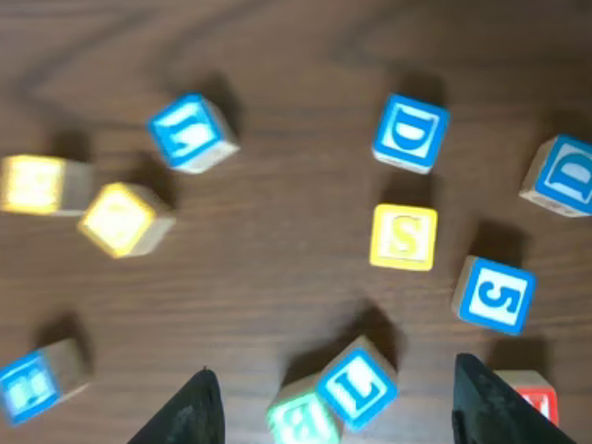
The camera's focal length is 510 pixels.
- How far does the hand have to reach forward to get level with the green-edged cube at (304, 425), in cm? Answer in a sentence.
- I'd say 11.7 cm.
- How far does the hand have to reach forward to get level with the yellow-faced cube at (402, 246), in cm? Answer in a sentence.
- I'd say 15.1 cm.
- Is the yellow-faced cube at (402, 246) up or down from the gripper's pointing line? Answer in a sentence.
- It's down in the gripper's frame.
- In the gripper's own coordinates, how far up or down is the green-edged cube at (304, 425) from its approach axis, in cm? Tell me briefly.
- Target offset 12.8 cm down.
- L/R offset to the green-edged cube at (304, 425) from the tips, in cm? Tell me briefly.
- Probably 0.9 cm left.
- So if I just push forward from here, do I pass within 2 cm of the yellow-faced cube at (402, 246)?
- No
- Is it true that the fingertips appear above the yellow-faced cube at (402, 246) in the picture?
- No.
